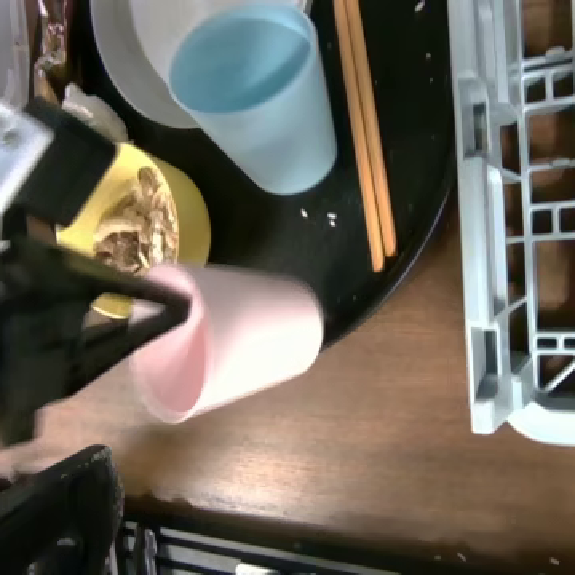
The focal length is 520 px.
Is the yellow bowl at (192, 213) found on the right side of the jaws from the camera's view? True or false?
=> false
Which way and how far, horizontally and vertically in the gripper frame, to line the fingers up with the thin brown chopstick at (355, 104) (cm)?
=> 0.6 left; 4.1 up
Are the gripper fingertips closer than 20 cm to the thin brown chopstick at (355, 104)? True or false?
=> false
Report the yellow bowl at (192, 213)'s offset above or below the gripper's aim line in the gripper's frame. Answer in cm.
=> 3.0 down
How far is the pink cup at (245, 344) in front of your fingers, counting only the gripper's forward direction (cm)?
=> 15.9
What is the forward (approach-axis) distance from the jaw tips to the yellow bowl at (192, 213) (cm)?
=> 27.0
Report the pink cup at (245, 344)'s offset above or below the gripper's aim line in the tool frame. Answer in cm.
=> 6.8 down
